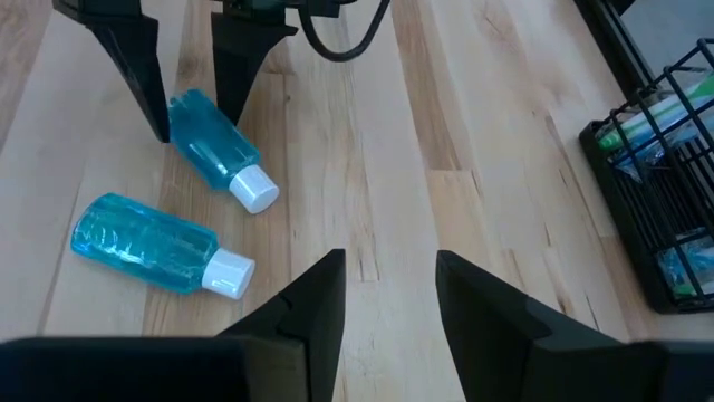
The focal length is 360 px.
1. Bucketing x into two bins where bin 0 is the left half, which does the white cap at (229,269) fall in, column 1 or column 0?
column 0
2. The white cap at (229,269) would end up on which side, right or left, if the picture were turned through 180°?
right
